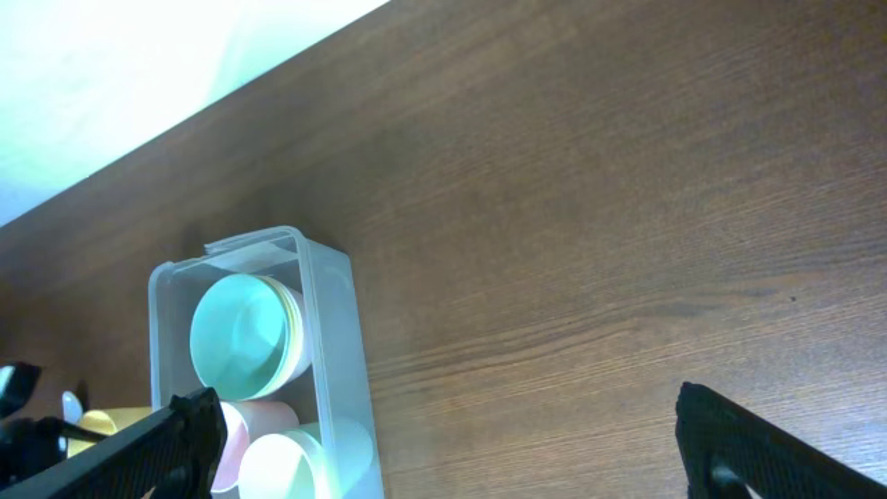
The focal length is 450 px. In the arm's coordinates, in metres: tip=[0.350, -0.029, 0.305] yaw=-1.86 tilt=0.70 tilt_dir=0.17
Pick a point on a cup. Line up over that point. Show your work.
Cup: at (254, 417)
Going straight down, the gripper lands at: (568, 352)
Error right in the image ≈ -0.265 m
Error up in the image ≈ -0.059 m
Image right, in the arm's axes = (cos(yaw), sin(yaw)) = (cos(-1.86), sin(-1.86)) = (-0.285, -0.958)
Image up, in the arm's axes = (-sin(yaw), cos(yaw)) = (0.958, -0.285)
Move = error right × image right + error up × image up = -0.265 × (-0.285, -0.958) + (-0.059) × (0.958, -0.285) = (0.019, 0.271) m
New position = tip + move = (0.350, -0.029) + (0.019, 0.271) = (0.369, 0.242) m
Distance to move = √(0.019² + 0.271²) = 0.272 m
Lined up to begin with (within 0.02 m)? 0.272 ≥ 0.02, so no
